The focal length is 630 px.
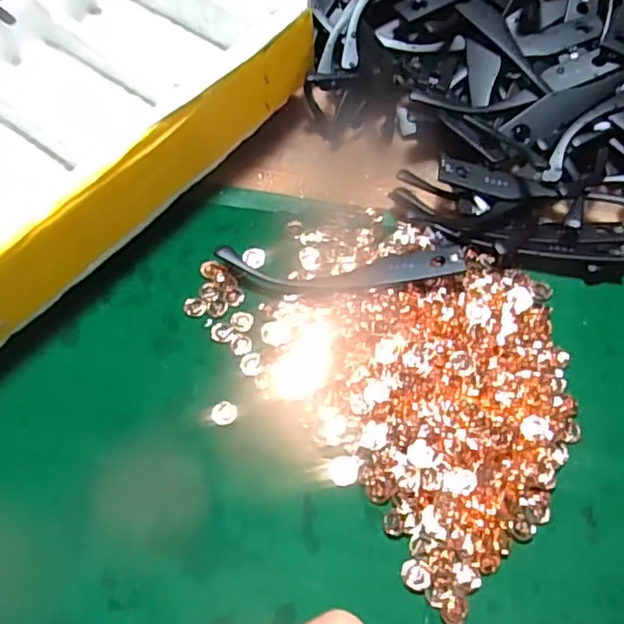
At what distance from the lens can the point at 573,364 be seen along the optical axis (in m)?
0.335

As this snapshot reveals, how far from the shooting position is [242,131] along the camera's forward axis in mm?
384

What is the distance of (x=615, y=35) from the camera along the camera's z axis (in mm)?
396

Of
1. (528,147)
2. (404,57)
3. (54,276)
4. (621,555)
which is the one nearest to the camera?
(621,555)

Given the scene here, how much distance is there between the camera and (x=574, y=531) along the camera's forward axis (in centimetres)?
29.3

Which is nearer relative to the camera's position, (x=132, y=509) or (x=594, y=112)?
(x=132, y=509)

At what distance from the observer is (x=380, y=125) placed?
0.423m

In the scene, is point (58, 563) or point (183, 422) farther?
point (183, 422)

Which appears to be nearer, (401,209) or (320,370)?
(320,370)

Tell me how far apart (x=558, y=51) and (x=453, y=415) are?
0.261 metres

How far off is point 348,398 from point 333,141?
0.636 ft

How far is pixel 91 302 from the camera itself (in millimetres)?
355

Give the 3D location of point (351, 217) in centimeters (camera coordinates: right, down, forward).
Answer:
(2.4, -5.8, 38.5)

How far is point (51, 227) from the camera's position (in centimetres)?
30.2

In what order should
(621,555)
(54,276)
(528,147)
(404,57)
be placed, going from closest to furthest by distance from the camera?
(621,555), (54,276), (528,147), (404,57)

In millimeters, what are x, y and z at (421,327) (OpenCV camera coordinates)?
(58, 8, 334)

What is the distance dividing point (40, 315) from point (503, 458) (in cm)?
24.7

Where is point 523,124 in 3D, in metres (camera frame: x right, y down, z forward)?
(0.131, -0.116, 0.389)

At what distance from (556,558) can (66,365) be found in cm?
26.1

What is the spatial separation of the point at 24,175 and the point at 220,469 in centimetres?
28.0

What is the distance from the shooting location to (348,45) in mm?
403

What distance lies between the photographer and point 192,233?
38.1 centimetres

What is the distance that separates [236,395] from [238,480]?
0.145ft
